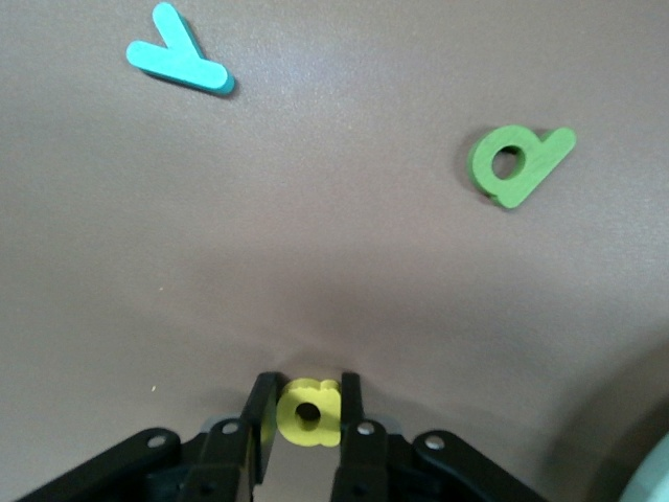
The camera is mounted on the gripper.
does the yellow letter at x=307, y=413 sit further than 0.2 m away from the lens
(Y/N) N
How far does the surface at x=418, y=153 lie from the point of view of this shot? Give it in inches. 5.6 in
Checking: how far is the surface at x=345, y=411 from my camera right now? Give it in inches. 5.1 in
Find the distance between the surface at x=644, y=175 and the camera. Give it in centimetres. 14.1 cm
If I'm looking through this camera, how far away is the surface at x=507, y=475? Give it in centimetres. 9.7 cm
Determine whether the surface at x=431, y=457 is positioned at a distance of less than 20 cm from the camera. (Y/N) Y
